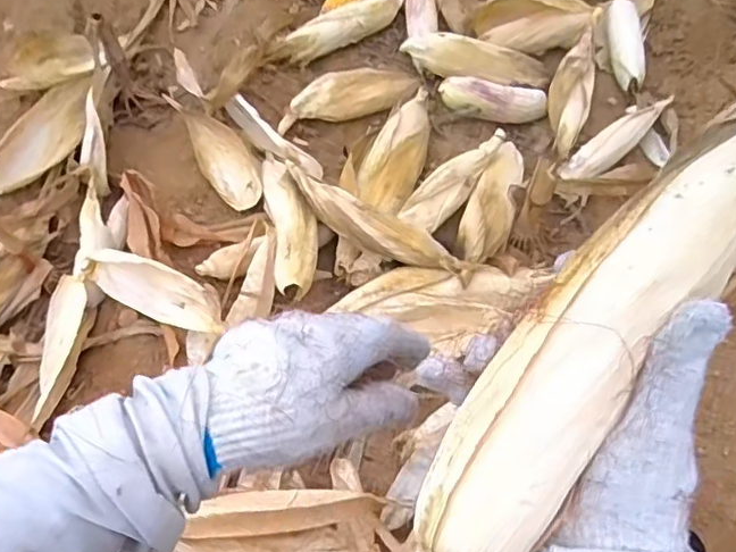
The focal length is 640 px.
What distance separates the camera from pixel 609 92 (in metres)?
1.11

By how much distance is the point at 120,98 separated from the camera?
1.04 m

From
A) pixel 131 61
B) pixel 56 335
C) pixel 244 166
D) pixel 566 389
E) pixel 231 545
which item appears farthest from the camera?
pixel 131 61

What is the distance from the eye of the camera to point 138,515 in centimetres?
29.1

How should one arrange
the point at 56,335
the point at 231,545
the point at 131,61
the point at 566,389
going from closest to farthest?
the point at 566,389 → the point at 231,545 → the point at 56,335 → the point at 131,61

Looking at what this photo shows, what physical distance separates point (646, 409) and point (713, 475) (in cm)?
61.5

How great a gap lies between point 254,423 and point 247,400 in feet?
0.04

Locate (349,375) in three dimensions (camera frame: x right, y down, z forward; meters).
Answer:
(-0.011, 0.056, 0.356)

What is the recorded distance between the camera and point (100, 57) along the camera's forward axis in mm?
982

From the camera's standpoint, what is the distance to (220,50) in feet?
3.62

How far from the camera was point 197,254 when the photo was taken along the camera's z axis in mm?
918

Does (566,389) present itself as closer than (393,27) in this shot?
Yes

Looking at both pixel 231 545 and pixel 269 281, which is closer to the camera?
pixel 231 545

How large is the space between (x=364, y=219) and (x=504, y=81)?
1.274ft

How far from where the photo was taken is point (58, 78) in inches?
38.54

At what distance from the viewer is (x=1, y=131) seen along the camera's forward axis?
0.95 m

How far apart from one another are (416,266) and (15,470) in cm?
63.4

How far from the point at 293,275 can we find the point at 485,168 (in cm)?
33.6

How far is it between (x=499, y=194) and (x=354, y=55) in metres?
0.40

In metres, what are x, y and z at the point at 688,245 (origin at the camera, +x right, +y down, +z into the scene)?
(0.139, -0.013, 0.282)

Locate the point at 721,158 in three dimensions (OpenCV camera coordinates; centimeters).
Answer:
(15.9, -5.3, 29.3)

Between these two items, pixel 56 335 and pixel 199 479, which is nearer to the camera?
pixel 199 479

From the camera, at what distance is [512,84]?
1.06 metres
